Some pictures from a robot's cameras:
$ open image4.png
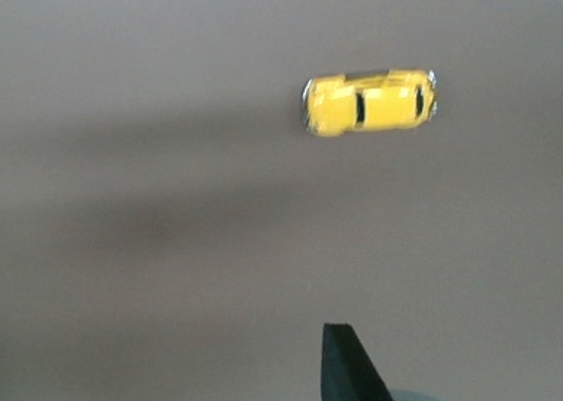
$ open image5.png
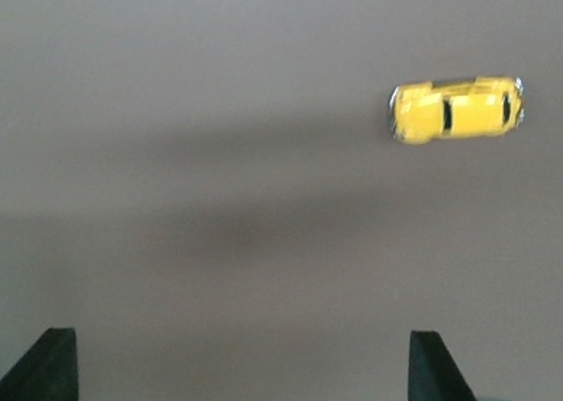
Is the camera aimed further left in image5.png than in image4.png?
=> yes
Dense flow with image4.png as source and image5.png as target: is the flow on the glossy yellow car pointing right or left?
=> right
